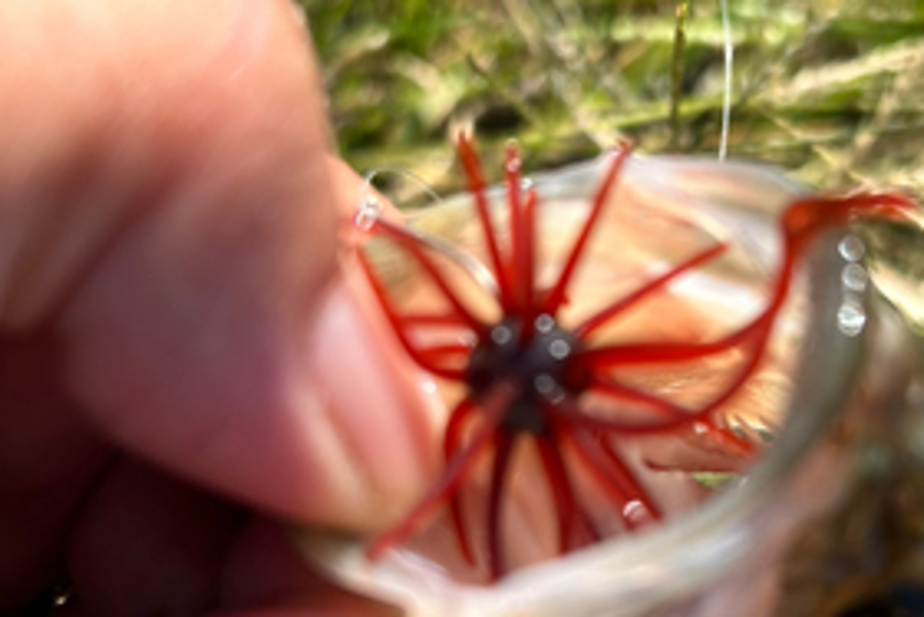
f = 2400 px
[request] Give the depth of the red fishing lure relative to the camera. Roughly is fine.
[reply] 6 inches.
[request] Is pixel (288, 94) more distant from the camera than 8 inches? Yes or no?
[reply] No.
[request] Depth estimate for pixel (325, 265), please. Roughly is fine.
[reply] 6 inches.
